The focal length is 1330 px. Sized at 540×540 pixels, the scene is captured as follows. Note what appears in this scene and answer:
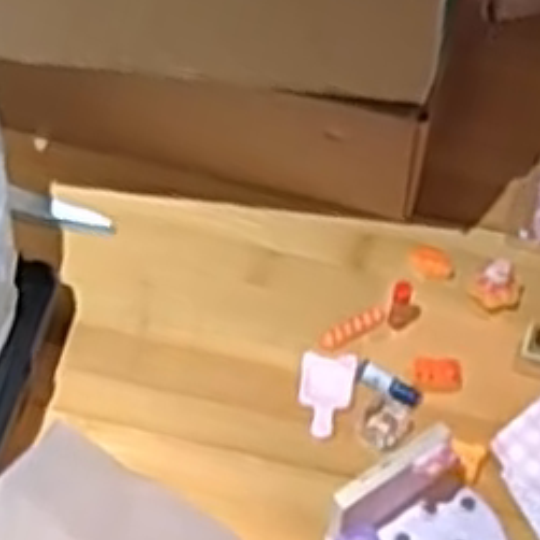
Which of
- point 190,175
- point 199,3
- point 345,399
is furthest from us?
point 190,175

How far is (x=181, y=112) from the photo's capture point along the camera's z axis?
0.644 meters

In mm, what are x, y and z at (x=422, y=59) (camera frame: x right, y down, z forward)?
(59, -81, 509)

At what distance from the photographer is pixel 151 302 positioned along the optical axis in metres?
0.630

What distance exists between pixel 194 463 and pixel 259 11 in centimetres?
19.8

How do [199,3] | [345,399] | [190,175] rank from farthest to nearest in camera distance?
[190,175] → [345,399] → [199,3]

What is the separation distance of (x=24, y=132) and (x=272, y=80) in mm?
169

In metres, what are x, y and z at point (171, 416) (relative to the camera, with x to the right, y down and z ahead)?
(-0.044, 0.065, 0.599)

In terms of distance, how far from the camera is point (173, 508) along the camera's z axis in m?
0.556

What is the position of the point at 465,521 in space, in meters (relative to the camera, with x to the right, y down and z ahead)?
(0.082, 0.105, 0.556)

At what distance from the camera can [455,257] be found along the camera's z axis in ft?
2.071

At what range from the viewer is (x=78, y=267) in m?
0.635

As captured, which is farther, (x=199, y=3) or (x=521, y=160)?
(x=521, y=160)

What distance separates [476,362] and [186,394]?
133 millimetres

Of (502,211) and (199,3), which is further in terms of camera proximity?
(502,211)

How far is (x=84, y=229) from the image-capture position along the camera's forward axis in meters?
0.649

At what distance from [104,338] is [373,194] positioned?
0.142 metres

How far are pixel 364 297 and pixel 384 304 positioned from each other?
0.045 ft

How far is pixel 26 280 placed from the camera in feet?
1.933

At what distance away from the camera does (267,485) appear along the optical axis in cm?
57.9

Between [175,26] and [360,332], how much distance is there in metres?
0.170

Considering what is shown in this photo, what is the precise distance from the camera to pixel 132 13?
1.739 ft
